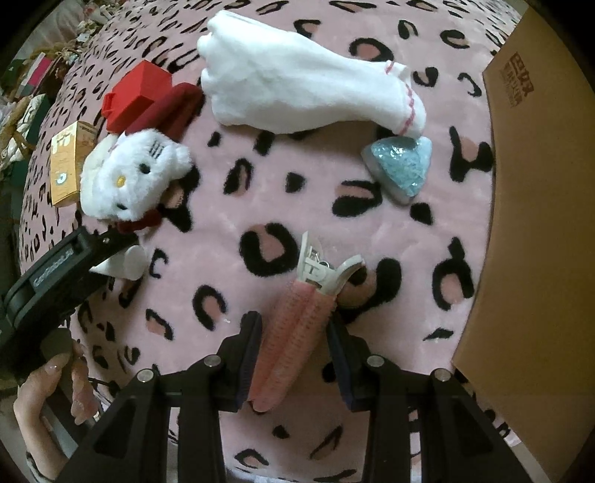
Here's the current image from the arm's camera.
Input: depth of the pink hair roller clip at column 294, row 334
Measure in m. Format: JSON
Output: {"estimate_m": 0.108}
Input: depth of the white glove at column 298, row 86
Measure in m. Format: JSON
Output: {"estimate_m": 0.081}
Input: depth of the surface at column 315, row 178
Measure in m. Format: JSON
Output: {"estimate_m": 0.124}
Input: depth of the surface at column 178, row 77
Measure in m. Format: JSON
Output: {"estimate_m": 0.131}
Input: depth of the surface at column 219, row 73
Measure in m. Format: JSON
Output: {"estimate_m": 0.086}
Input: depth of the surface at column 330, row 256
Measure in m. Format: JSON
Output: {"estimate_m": 0.125}
